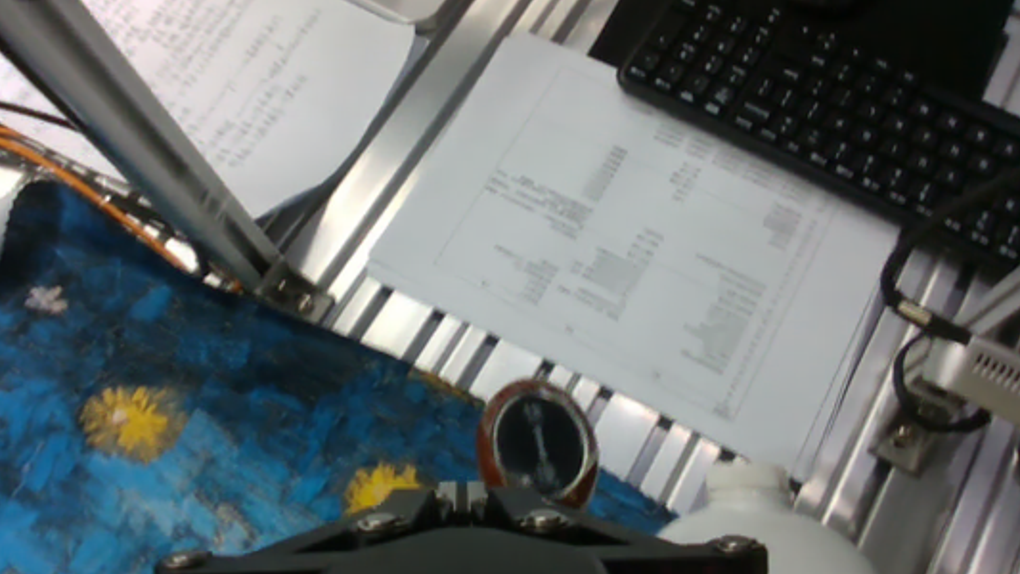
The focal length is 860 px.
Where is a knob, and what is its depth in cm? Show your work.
Position in the image: (534, 444)
Edge pixels: (478, 424), (597, 454)
Size in pixels = √((597 − 478)² + (454 − 424)²) = 123 px
Physical size ≈ 3.9 cm
Depth = focal length × physical size ÷ size in pixels = 860 × 3.9 ÷ 123 = 27.3 cm
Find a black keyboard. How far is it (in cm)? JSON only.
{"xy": [837, 96], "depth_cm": 57.9}
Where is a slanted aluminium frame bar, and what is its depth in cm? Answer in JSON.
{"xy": [148, 134], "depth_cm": 38.9}
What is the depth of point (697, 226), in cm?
57.4
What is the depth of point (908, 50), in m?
0.611
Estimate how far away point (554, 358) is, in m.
0.546
